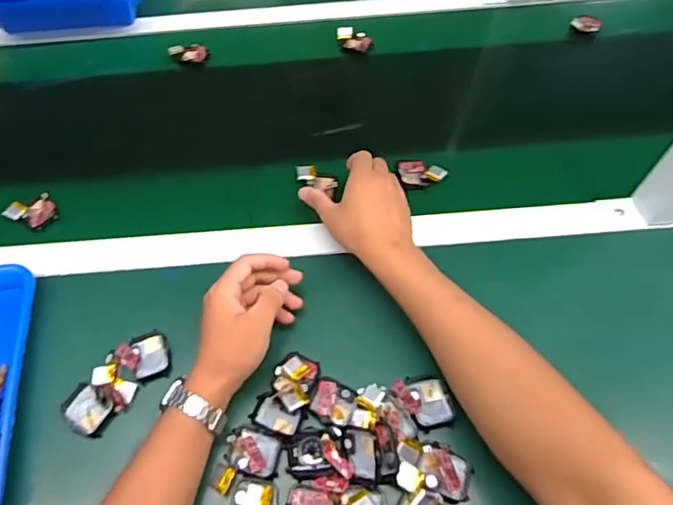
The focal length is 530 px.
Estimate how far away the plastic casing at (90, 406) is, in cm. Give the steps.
Opposite edges: (100, 395), (71, 429)
True size: about 4.2 cm
Size in the image = sqrt((100 - 71)^2 + (429 - 395)^2) = 45 px
Distance from the camera = focal length * true size / size in the image = 530 * 4.2 / 45 = 49.5 cm
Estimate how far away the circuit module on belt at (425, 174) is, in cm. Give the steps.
Opposite edges: (396, 172), (448, 172)
True size: about 6.4 cm
Size in the image = 448 - 396 = 52 px
Distance from the camera = focal length * true size / size in the image = 530 * 6.4 / 52 = 65.2 cm
